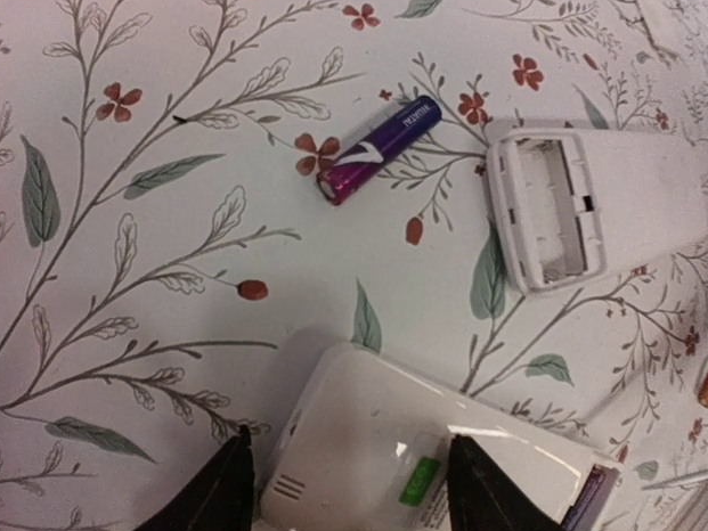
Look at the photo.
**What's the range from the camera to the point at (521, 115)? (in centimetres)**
About 12.7 cm.

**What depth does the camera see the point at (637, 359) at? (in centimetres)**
Maybe 14.0 cm.

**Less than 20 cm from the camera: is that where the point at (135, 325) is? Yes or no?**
yes

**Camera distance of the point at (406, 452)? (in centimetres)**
9.2 cm or so.

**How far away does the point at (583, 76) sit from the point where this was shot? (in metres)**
Around 0.139 m.

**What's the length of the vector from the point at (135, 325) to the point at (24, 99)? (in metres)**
Approximately 0.082 m.

